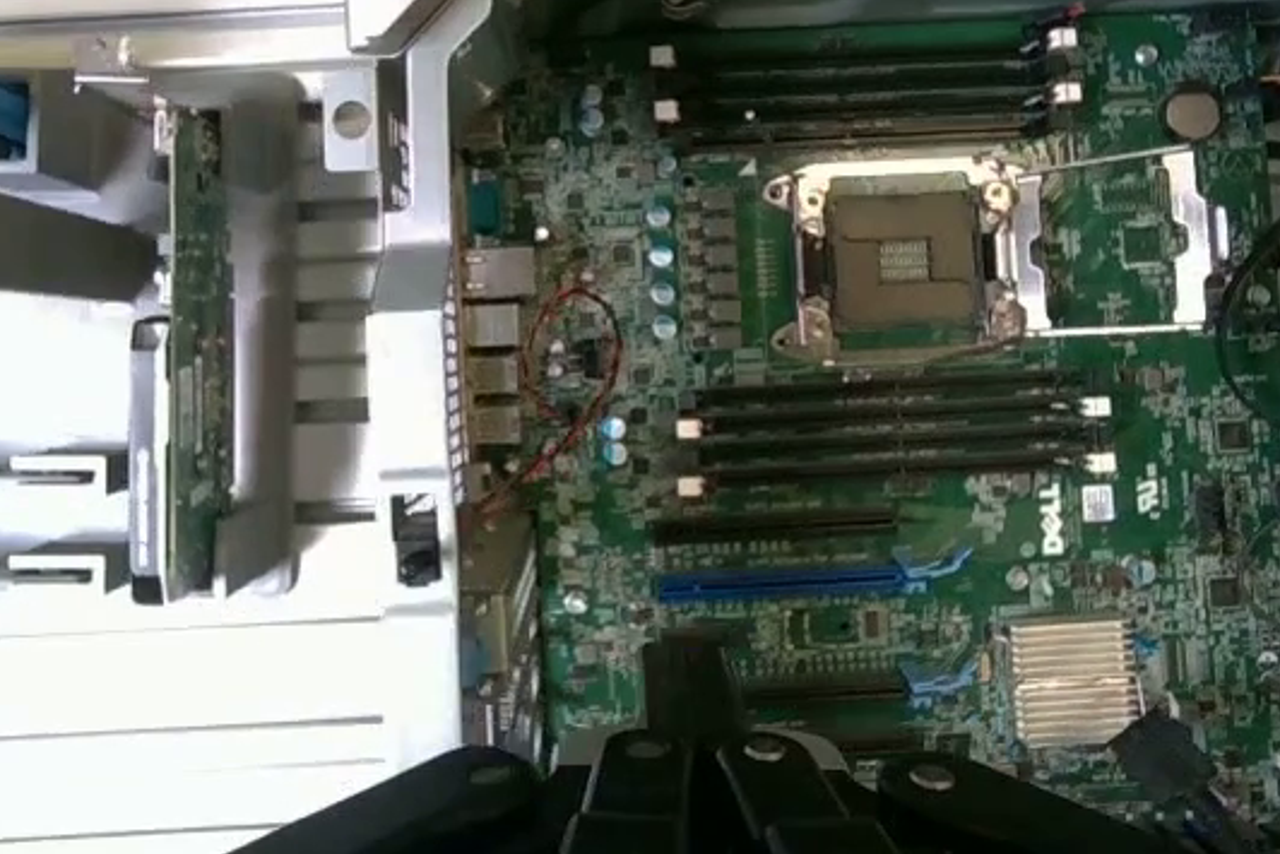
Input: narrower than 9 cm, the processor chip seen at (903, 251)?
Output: yes
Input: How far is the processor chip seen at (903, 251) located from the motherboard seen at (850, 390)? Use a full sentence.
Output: Between the processor chip seen at (903, 251) and the motherboard seen at (850, 390), the distance is 5.7 cm.
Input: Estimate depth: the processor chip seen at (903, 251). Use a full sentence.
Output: Judging by eye, the processor chip seen at (903, 251) is 35.9 cm from the camera.
